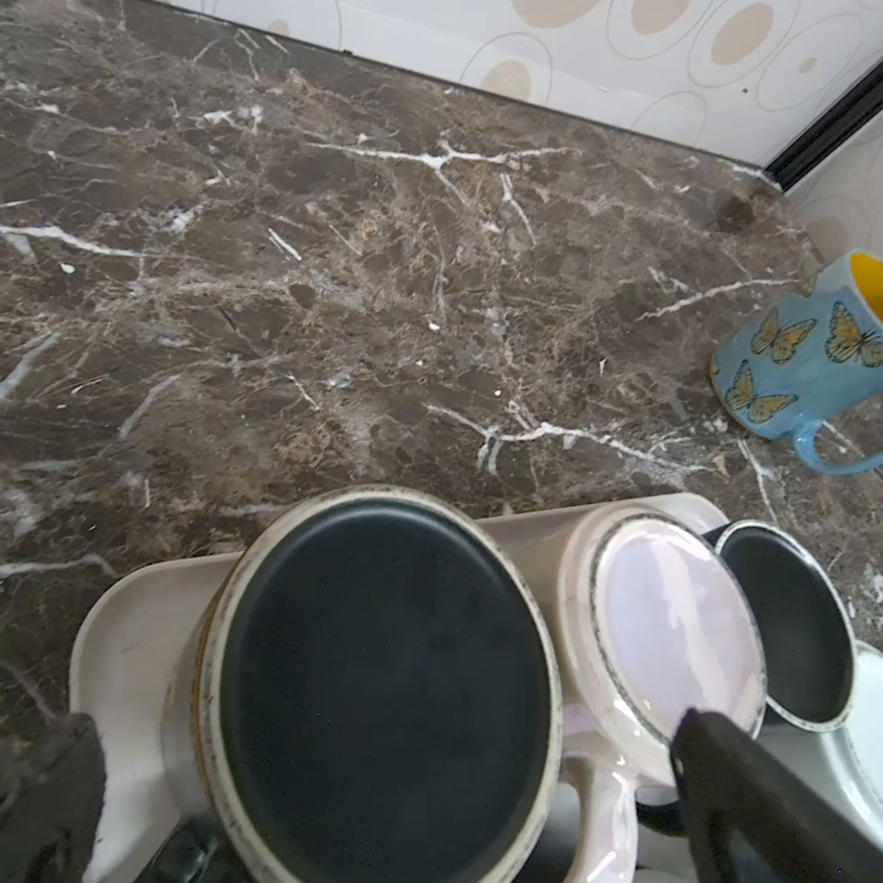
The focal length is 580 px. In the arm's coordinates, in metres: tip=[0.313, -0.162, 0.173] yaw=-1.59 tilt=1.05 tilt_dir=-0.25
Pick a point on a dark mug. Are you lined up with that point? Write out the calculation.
Dark mug: at (378, 710)
Where the gripper would land if lowered straight down: (303, 769)
Offset right in the image ≈ 0.018 m
Offset up in the image ≈ 0.012 m
Image right, in the arm's axes = (cos(yaw), sin(yaw)) = (cos(-1.59), sin(-1.59)) = (-0.019, -1.000)
Image up, in the arm's axes = (-sin(yaw), cos(yaw)) = (1.000, -0.019)
Move = offset right · image right + offset up · image up = 0.018 · (-0.019, -1.000) + 0.012 · (1.000, -0.019) = (0.012, -0.018) m
Goal = tip + move = (0.313, -0.162) + (0.012, -0.018) = (0.325, -0.180) m
Length of the move = √(0.012² + (-0.018)²) = 0.022 m
Lined up (within 0.02 m)? 0.022 ≥ 0.02, so no
